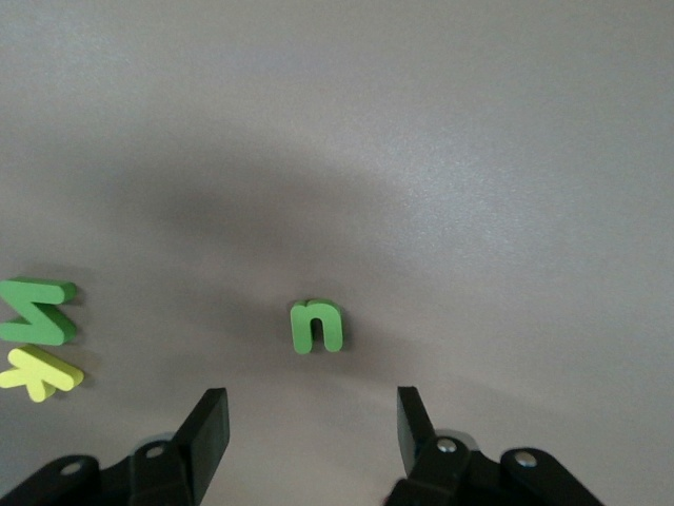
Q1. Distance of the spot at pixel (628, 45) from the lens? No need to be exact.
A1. 0.18 metres

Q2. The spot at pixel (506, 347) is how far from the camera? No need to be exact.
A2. 0.20 metres

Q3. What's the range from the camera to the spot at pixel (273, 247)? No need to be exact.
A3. 0.19 metres

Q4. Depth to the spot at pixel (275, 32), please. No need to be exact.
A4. 0.18 metres

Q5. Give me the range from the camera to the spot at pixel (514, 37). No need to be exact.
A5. 0.18 metres

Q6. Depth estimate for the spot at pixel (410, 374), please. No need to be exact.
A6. 0.20 metres

